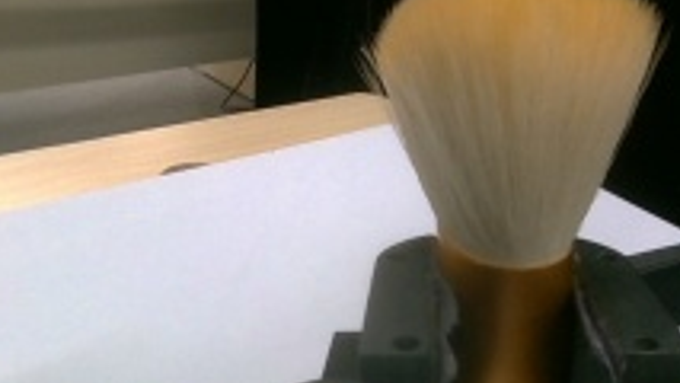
> Would you say the point at (158, 323) lies more than 20 centimetres from where the camera is?
yes
> Would you say the point at (81, 311) lies more than 17 centimetres from where the camera is?
yes
> Would you say the point at (164, 103) lies more than 340 centimetres from where the camera is?
no
> Would you say the point at (94, 126) lies more than 300 centimetres from where the camera is?
no
> Would you say the point at (298, 276) lies more than 88 centimetres from where the camera is?
no
